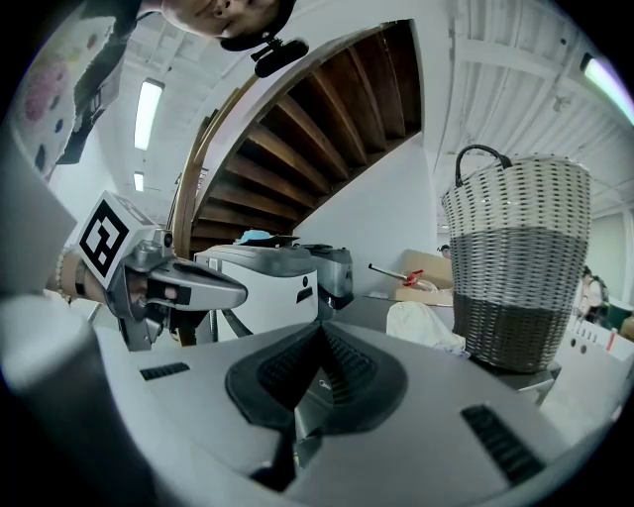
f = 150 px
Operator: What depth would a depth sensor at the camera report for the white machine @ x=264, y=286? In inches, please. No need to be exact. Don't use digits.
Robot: Twenty-one inches.
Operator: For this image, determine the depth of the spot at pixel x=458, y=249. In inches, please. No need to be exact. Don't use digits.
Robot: Twelve inches.
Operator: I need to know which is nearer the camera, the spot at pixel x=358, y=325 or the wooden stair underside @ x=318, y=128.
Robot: The spot at pixel x=358, y=325.
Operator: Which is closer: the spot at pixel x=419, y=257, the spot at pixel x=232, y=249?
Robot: The spot at pixel x=232, y=249.
